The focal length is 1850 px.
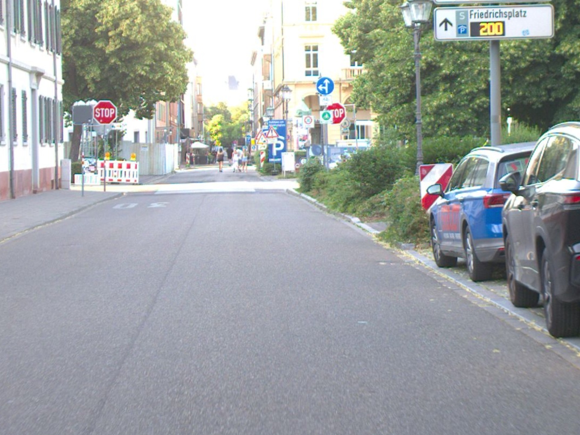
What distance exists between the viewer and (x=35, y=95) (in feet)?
187

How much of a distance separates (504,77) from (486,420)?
48.1 meters

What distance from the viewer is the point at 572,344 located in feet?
45.6

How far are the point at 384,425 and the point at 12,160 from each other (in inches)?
1666

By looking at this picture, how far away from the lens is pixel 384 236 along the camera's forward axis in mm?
30012

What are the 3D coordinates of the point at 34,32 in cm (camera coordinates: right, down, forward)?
(-798, -574, 5755)

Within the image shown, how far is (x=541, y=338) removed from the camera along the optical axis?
14.3 metres

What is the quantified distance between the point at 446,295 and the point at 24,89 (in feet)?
122

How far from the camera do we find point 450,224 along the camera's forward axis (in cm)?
2309

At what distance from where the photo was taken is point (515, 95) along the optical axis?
190 ft

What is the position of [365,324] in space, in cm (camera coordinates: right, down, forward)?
(63, 89, 1541)

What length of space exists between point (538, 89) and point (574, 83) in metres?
1.25

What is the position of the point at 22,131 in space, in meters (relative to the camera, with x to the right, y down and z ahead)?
(-7.84, -2.50, 53.90)

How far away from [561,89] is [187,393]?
47.9 meters

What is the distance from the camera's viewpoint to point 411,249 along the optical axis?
26585mm

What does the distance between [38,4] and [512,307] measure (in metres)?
43.2

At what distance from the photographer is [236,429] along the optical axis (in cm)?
983

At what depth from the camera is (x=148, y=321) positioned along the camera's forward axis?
15.9m
